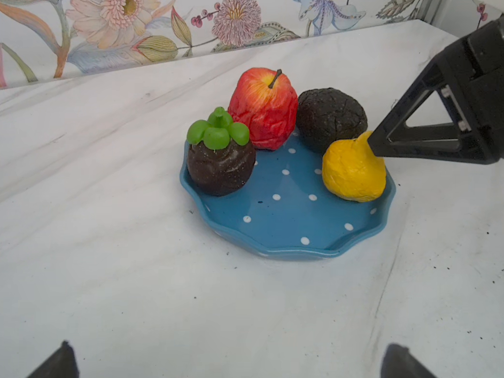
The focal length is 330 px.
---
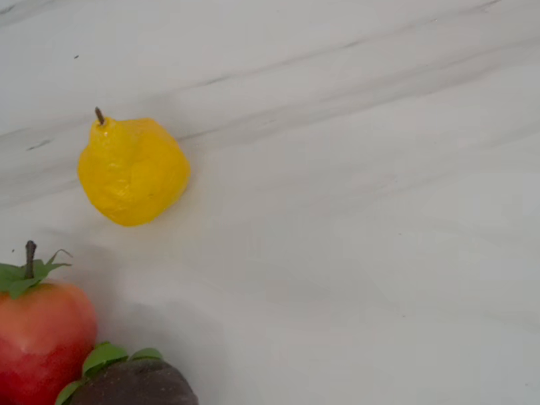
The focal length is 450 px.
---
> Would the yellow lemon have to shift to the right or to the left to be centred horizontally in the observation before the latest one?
left
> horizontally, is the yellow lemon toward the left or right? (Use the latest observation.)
left
